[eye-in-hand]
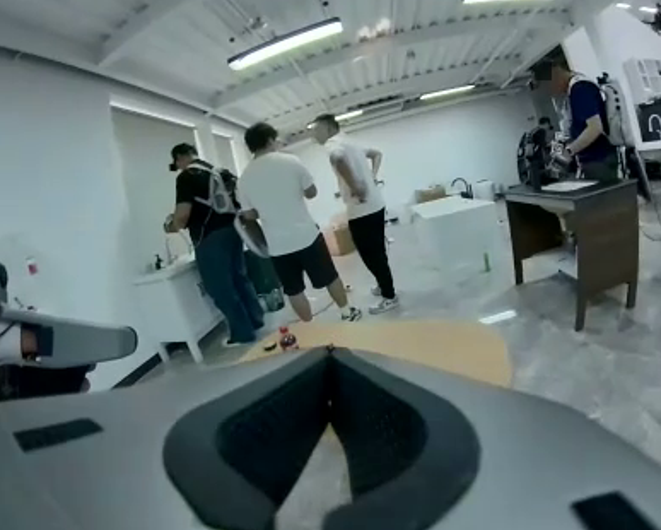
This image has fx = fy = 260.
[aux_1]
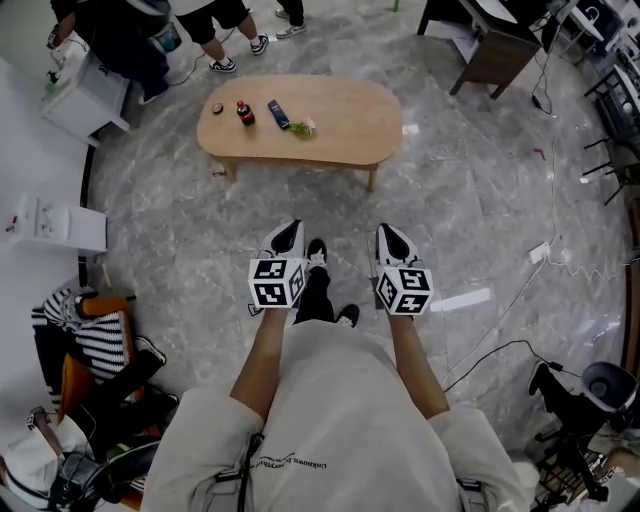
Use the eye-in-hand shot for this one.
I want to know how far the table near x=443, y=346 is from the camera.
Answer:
about 83 centimeters
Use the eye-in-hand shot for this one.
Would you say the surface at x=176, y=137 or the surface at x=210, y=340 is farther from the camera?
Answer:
the surface at x=176, y=137
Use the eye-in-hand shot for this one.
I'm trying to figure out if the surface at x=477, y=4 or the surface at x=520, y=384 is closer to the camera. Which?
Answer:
the surface at x=520, y=384
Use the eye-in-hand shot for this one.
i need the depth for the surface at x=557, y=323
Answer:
about 125 centimeters
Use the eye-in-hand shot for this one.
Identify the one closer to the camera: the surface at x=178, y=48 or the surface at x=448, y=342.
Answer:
the surface at x=448, y=342
